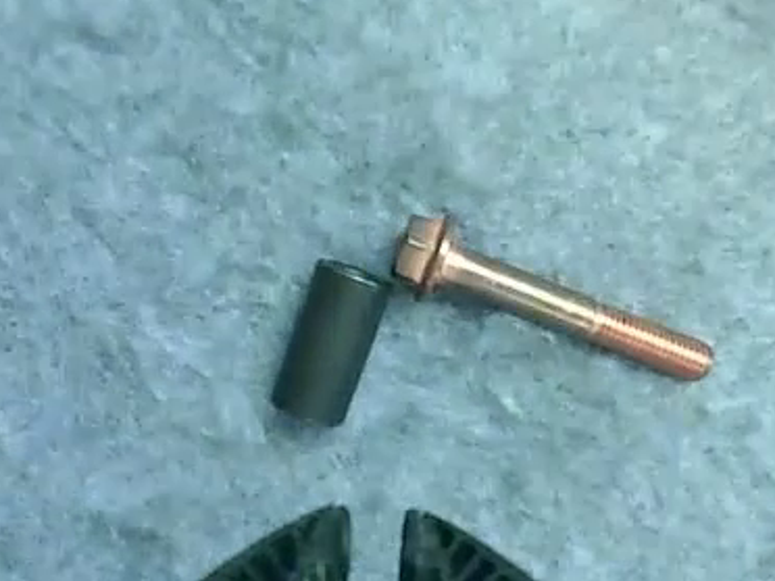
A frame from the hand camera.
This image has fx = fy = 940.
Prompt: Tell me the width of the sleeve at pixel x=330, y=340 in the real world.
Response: 0.02m

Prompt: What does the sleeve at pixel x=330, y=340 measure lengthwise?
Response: 0.04m

